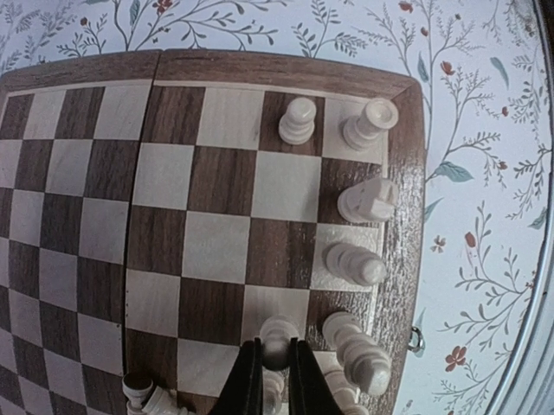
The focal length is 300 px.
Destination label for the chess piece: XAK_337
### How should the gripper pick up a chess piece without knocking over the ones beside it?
Grip gently and lift straight up.

### Compute the depth of pixel (80,205) in camera coordinates. (in cm) Roughly is fine. Return JSON.
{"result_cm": 13}

### How far into the scene is the rook near (370,123), counting from the camera in cm? Roughly is fine. Return JSON.
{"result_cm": 11}

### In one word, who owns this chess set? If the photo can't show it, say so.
Unknown

### Need depth of the pawn near (279,330) from the camera. (in cm) Roughly is fine. Return JSON.
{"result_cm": 10}

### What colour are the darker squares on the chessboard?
The darker squares are brown.

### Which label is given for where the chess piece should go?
The chess piece should go to XAK_337.

